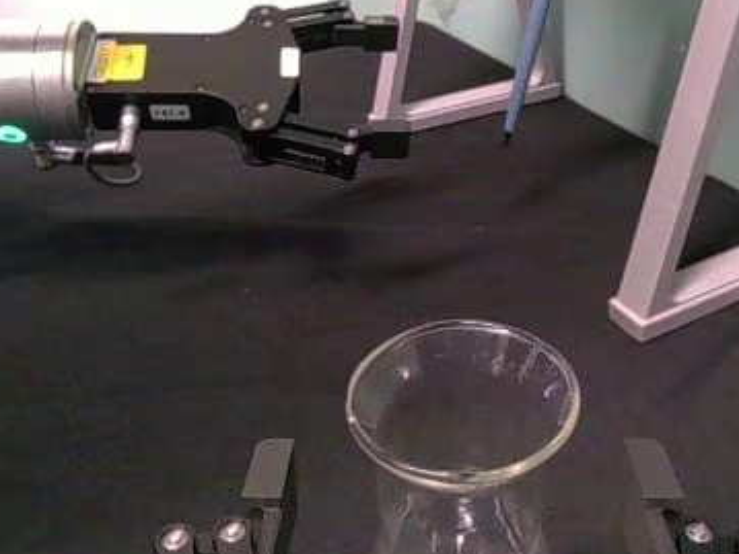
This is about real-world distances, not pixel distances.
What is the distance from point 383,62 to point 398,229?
0.492 ft

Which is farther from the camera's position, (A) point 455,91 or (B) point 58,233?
(A) point 455,91

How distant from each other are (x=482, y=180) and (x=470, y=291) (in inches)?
4.96

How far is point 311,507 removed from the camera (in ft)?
1.067

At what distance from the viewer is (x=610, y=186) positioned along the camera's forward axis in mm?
519

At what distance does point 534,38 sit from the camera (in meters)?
0.417

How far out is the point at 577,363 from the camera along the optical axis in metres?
0.382

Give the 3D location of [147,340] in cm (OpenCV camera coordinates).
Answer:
(-11.1, 3.1, 41.9)

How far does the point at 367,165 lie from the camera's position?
561 millimetres

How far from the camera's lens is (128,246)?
0.495 metres

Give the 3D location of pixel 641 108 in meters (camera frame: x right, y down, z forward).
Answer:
(0.198, -0.123, 0.570)

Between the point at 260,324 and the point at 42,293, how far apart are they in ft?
0.430

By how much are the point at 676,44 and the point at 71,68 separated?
37.8 cm

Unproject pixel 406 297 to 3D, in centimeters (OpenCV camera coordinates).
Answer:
(2.0, 1.0, 43.2)

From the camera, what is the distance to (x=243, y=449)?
0.353 m

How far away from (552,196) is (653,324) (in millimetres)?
150

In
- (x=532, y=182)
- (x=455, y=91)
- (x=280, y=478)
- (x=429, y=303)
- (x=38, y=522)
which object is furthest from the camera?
(x=455, y=91)

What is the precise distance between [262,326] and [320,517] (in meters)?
0.125

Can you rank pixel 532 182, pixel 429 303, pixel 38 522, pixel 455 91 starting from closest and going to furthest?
pixel 38 522, pixel 429 303, pixel 532 182, pixel 455 91

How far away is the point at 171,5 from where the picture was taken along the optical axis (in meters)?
1.025

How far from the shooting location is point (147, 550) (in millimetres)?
315

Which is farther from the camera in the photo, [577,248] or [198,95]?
[577,248]

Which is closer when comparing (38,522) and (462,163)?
(38,522)
